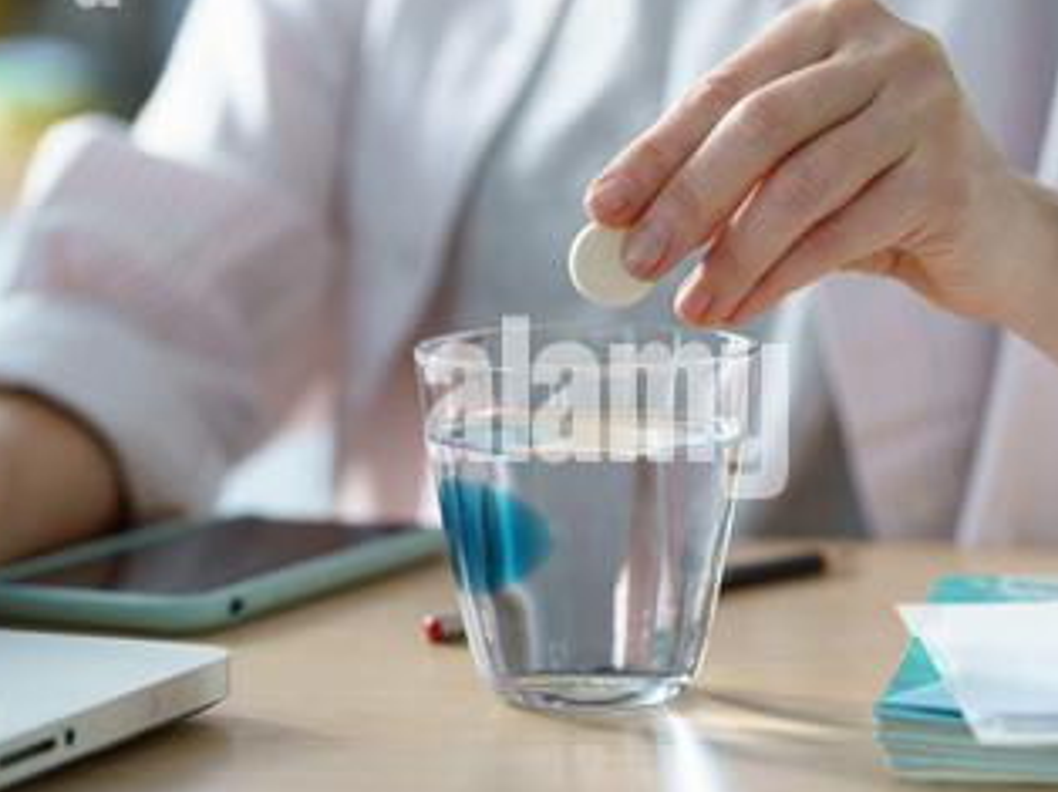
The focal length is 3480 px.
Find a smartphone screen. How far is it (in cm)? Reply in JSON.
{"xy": [213, 554], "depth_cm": 104.5}
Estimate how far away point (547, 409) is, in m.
0.858
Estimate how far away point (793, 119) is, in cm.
87.8
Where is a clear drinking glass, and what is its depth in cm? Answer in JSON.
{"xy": [587, 500], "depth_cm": 85.3}
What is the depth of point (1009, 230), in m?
0.947
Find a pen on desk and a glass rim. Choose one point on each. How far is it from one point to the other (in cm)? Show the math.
Pen on desk: at (729, 581), depth ~ 101.7 cm
Glass rim: at (587, 331), depth ~ 88.6 cm
Difference across the image ~ 8.0 cm
Depth difference = 101.7 - 88.6 = 13.1 cm
Total distance = sqrt(difference across the image**2 + depth difference**2) = sqrt(8.0**2 + 13.1**2) = 15.3 cm
